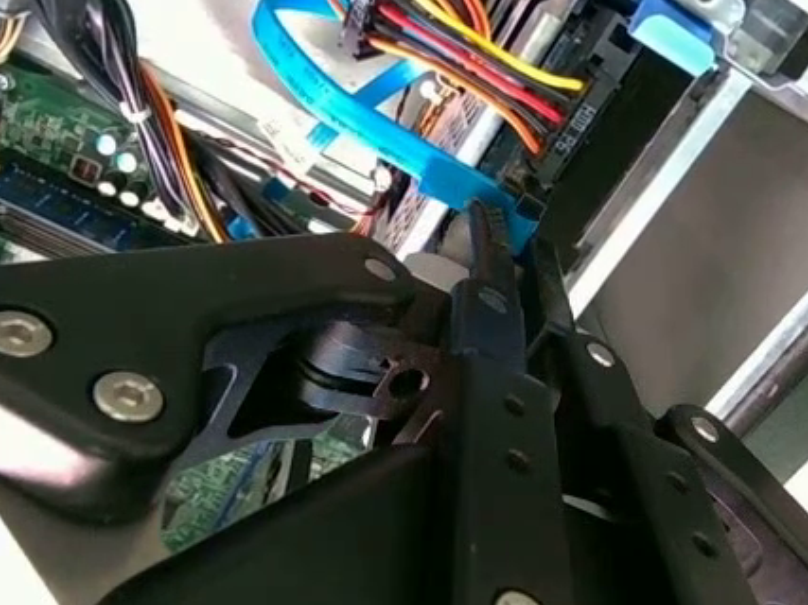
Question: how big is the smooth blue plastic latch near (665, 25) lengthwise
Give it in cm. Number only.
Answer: 2

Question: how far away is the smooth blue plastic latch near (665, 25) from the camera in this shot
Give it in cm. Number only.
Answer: 14

